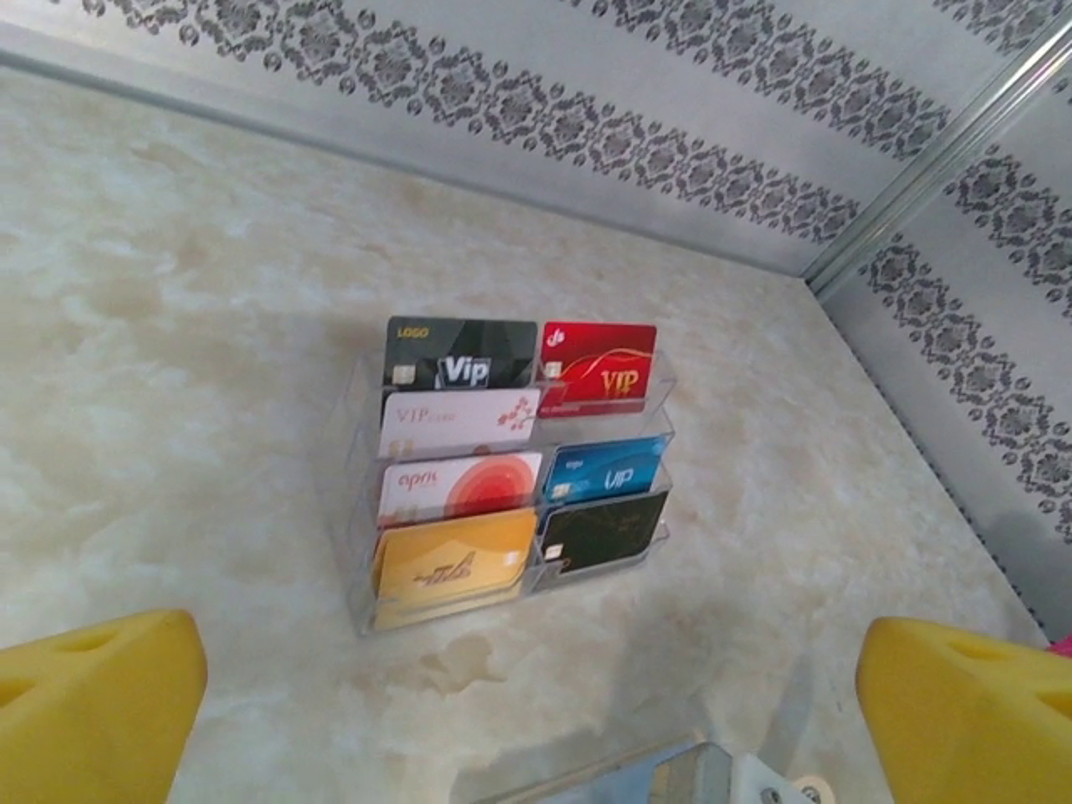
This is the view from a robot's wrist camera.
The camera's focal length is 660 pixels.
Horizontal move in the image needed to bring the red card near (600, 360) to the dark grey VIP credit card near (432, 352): left.
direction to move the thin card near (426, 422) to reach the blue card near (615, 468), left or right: right
